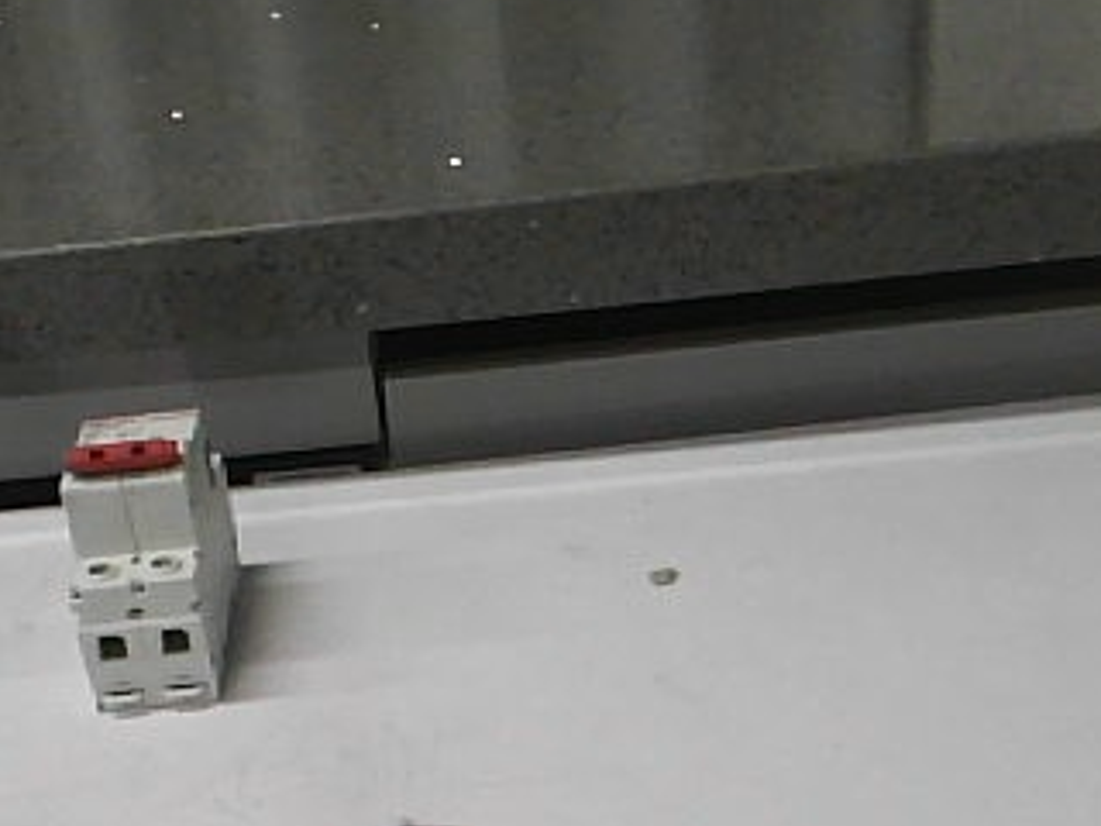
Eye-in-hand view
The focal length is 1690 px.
### Is less or more of the white breaker at <146, 480> found on the photo's left half than on its right half?
More.

### Would the white breaker at <146, 480> appear on the left or right if this photo were shown mirrored?
Right.

